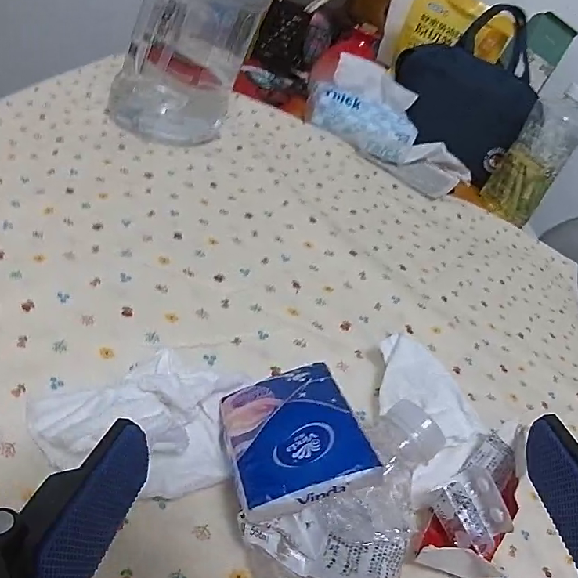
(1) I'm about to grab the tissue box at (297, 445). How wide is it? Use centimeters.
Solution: 5.3 cm
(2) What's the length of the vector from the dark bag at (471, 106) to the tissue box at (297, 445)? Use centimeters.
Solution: 62.8 cm
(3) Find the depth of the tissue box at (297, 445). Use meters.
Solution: 0.179 m
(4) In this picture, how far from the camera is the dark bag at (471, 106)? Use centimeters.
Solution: 66.4 cm
